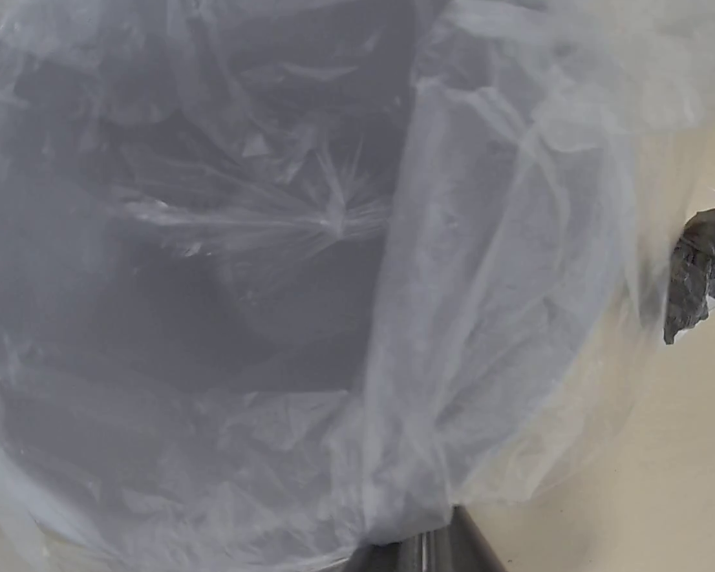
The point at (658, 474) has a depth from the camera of 213 millimeters.
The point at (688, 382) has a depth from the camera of 214 millimeters.
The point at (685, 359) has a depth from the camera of 216 millimeters.
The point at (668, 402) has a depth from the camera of 212 millimeters.
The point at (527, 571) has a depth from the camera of 227 millimeters.
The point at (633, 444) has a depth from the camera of 212 millimeters.
